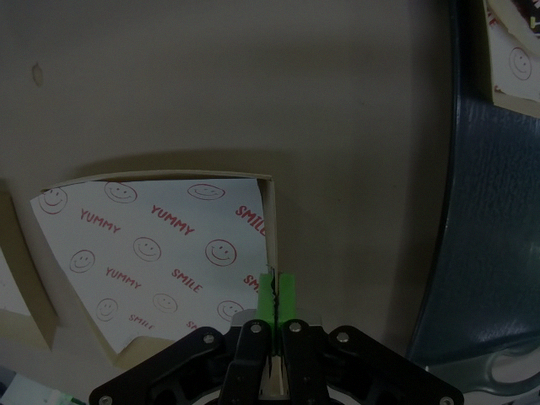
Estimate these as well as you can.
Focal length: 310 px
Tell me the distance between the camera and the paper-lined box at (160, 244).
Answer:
approx. 16.8 cm
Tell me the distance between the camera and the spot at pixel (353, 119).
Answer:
approx. 13.5 cm
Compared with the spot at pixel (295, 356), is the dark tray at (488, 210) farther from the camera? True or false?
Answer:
true
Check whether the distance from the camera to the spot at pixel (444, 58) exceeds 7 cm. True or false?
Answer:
true
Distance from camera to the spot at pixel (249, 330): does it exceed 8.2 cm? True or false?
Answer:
true
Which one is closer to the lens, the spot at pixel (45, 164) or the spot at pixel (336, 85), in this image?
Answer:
the spot at pixel (336, 85)
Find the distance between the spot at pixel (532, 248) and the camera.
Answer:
approx. 15.0 cm
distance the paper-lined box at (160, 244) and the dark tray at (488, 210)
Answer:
approx. 18.9 cm
